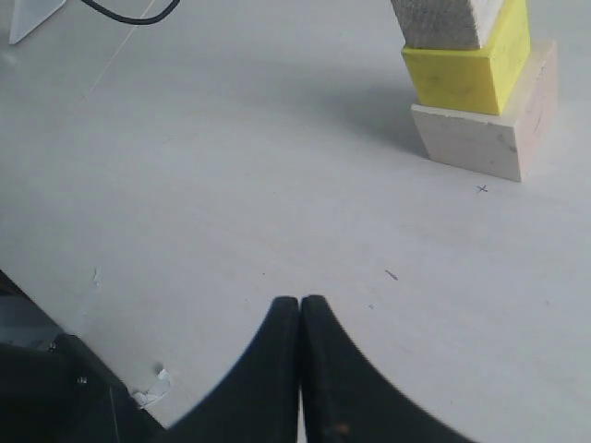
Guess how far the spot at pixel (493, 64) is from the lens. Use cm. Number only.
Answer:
29.0
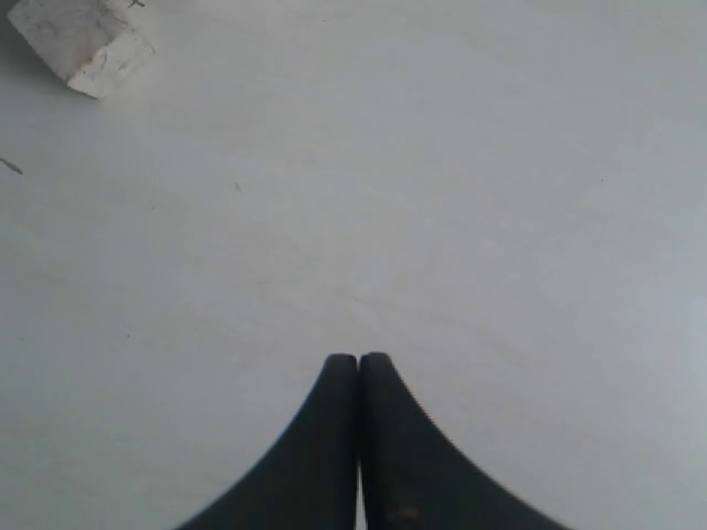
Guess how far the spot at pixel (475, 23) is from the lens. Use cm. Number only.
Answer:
29.0
